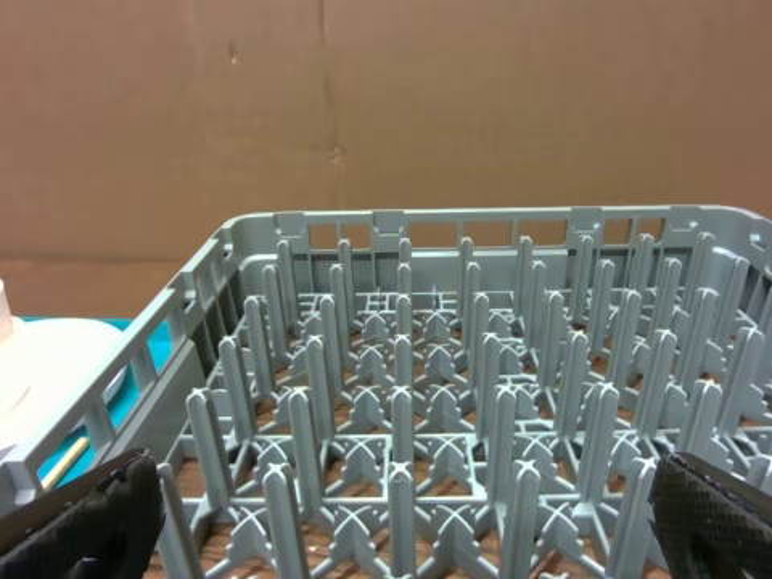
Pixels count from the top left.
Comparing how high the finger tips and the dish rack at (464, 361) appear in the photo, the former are lower.
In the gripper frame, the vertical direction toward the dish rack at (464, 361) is down.
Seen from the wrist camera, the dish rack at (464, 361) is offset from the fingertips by 0.044 metres right.
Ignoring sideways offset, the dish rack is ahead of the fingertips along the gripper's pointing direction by 0.293 metres.
